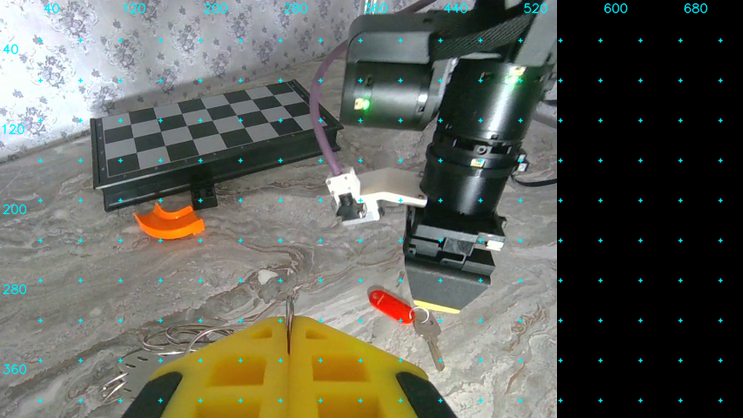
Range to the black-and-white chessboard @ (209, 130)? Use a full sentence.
From the lens, the black-and-white chessboard @ (209, 130) is about 51 centimeters away.

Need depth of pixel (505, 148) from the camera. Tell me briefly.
From the lens, pixel (505, 148) is about 22 centimeters away.

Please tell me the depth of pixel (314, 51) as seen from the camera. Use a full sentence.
In this image, the depth of pixel (314, 51) is roughly 83 centimeters.

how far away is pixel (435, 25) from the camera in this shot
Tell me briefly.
By my estimate, pixel (435, 25) is 20 centimeters from the camera.

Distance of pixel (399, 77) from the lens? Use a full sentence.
Seen from the camera, pixel (399, 77) lies at a depth of 21 centimeters.

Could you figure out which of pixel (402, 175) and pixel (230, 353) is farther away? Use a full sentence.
Between pixel (230, 353) and pixel (402, 175), the one that lies farther from the camera is pixel (402, 175).

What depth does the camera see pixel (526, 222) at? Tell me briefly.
The z-distance from the camera to pixel (526, 222) is 44 centimeters.

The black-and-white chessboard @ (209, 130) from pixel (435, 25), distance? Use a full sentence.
The distance from the black-and-white chessboard @ (209, 130) to pixel (435, 25) is 37 centimeters.

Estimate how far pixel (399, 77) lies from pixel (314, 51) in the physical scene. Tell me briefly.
Between pixel (314, 51) and pixel (399, 77), the distance is 70 centimeters.

